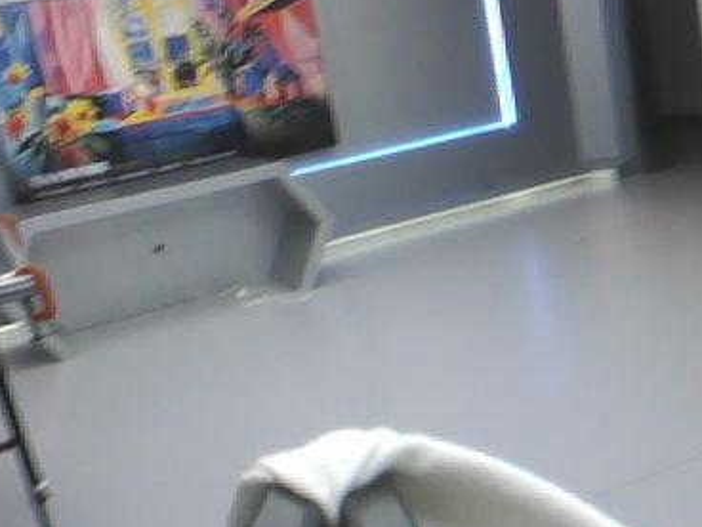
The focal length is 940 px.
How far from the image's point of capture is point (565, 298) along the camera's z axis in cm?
410.2

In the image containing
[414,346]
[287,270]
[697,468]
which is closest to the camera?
[697,468]

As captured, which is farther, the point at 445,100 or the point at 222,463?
the point at 445,100

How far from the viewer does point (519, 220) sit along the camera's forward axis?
5566 millimetres

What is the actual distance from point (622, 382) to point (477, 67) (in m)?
2.53

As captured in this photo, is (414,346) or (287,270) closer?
(414,346)

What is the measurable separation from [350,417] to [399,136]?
88.03 inches

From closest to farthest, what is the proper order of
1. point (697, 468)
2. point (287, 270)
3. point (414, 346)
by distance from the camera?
point (697, 468)
point (414, 346)
point (287, 270)

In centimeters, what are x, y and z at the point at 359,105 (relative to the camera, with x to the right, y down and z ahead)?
(4.4, -83.1, 500.0)

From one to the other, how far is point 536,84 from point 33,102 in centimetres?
277.9

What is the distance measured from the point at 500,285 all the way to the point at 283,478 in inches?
172.19

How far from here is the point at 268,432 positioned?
10.768ft

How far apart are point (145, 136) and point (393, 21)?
1444mm

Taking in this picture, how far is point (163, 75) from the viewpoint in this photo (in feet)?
14.75

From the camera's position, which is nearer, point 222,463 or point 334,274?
point 222,463

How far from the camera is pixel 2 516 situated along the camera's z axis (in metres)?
3.05

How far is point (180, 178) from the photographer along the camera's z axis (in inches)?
181.74

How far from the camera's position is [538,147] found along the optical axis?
5571mm

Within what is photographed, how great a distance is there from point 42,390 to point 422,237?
2.37m

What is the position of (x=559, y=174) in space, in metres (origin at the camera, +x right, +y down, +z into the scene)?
(1.241, -0.527, 5.669)

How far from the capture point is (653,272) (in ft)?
13.91

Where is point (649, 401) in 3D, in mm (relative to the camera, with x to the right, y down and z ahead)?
(947, 441, 3022)

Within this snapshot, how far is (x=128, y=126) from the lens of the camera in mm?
4469
